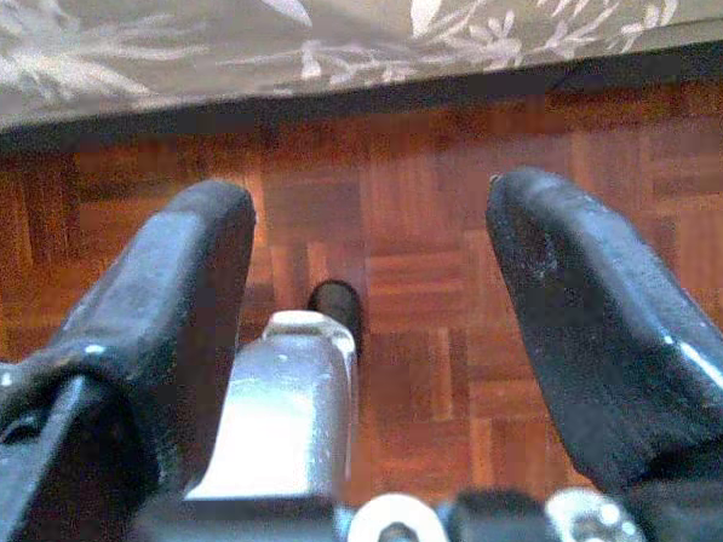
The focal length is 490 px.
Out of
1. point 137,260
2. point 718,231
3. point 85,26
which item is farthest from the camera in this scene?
point 718,231

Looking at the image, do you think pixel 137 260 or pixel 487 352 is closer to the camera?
pixel 137 260

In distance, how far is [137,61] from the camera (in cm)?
35.3

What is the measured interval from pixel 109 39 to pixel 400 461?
2.017 feet

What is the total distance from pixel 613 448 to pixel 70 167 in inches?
30.13

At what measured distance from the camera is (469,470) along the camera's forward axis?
2.292 feet

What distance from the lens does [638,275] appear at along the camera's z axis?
6.1 cm

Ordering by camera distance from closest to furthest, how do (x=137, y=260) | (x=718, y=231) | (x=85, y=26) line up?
1. (x=137, y=260)
2. (x=85, y=26)
3. (x=718, y=231)

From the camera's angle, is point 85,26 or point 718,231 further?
point 718,231

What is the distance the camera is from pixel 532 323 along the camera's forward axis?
3.26 inches

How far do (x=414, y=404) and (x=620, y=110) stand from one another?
486 mm

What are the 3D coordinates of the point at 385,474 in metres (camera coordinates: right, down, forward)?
(0.034, 0.296, 0.701)

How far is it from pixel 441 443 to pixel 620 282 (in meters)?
0.69

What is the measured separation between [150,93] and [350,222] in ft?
1.02

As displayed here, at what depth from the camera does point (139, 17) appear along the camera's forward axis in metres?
0.30

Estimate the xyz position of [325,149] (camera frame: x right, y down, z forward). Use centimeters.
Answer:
(-5.0, -16.4, 65.0)

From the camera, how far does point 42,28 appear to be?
12.16 inches

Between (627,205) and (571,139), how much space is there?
0.12 meters

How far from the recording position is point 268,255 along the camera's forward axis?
668 millimetres

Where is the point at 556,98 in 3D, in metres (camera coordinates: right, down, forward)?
(0.255, -0.226, 0.623)

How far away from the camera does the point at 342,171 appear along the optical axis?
2.143 feet

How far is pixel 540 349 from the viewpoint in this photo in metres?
0.08
